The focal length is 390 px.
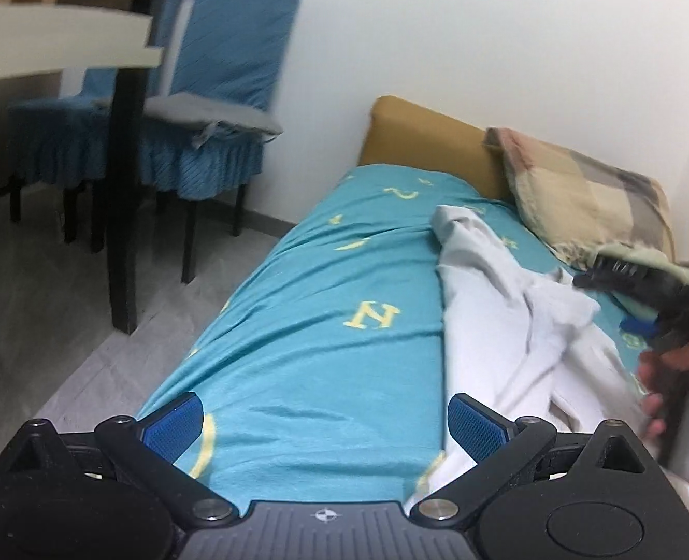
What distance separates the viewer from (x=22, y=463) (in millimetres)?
59

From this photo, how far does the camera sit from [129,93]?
1.724ft

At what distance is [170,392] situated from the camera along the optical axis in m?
0.235

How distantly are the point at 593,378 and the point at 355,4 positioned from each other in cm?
118.2

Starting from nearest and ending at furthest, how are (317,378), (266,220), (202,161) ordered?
(317,378) → (202,161) → (266,220)

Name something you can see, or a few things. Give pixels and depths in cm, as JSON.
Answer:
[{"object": "headboard", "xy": [427, 135], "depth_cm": 99.6}, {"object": "teal bed", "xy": [324, 306], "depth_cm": 33.4}, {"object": "crumpled white garment", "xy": [494, 306], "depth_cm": 36.4}]

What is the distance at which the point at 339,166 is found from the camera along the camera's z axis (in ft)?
4.004

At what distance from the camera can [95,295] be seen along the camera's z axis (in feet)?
2.739

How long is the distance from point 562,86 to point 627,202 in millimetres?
408

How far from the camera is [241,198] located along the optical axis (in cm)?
125.8

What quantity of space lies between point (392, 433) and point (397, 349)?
90 millimetres

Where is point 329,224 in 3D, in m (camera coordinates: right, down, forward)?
(-0.020, -0.075, 0.516)

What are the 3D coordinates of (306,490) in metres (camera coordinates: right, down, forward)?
(-0.019, 0.108, 0.177)

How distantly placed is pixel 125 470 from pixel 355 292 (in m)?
0.306

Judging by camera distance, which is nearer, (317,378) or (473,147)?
(317,378)

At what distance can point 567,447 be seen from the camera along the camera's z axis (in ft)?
0.272

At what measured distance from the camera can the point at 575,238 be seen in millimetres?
807

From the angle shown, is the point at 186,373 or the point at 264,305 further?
the point at 264,305
